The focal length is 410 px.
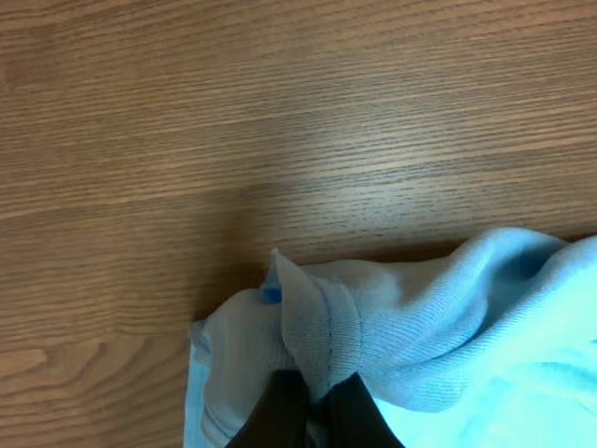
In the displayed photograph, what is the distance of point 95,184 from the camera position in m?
0.27

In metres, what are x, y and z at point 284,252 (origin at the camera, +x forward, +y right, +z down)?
(0.269, -0.009, 0.018)

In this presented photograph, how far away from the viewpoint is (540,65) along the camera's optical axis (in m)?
0.26

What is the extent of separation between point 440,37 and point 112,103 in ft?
0.73

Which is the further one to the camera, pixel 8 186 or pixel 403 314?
pixel 8 186

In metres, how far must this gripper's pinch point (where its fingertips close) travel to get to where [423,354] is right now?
0.17

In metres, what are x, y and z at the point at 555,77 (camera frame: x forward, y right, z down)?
(0.263, 0.174, -0.099)

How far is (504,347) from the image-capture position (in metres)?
0.24

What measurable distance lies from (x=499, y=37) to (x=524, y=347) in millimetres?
204

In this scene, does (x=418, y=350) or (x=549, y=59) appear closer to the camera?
(x=418, y=350)

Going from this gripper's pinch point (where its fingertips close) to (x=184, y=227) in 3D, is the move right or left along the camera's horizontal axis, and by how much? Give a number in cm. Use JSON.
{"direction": "left", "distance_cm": 7.9}

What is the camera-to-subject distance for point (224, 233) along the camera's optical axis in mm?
270

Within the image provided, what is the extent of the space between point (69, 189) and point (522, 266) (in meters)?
0.30

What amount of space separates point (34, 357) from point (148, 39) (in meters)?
0.22

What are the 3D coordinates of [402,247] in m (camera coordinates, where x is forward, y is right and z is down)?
(0.267, 0.070, 0.015)

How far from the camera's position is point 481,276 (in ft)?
0.81

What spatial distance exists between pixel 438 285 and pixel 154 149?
200 mm

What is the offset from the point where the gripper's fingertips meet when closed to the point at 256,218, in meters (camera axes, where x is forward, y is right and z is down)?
(0.174, -0.032, -0.038)

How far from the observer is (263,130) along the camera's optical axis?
0.27 metres

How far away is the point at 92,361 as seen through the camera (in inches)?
10.73

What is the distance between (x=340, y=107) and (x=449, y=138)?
0.250 ft

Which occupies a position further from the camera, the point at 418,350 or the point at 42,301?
the point at 42,301

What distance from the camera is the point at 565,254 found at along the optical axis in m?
0.25

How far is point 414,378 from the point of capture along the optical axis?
0.24 m

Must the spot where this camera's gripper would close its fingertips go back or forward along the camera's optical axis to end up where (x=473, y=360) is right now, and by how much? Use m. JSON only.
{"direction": "forward", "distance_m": 0.146}
